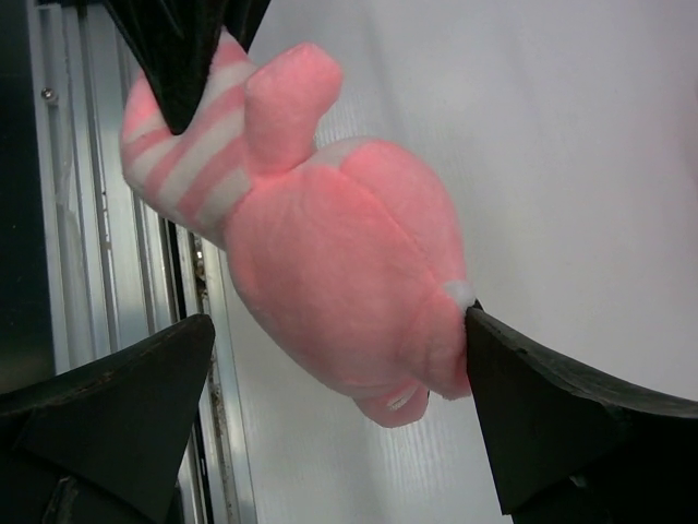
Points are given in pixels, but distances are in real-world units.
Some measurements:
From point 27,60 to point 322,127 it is 25.2 cm.
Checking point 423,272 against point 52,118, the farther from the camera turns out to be point 52,118.
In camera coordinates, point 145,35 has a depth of 17.5 cm.
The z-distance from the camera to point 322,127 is 36.4 cm.
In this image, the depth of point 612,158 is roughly 37.6 cm.
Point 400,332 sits 14.7 cm from the camera.
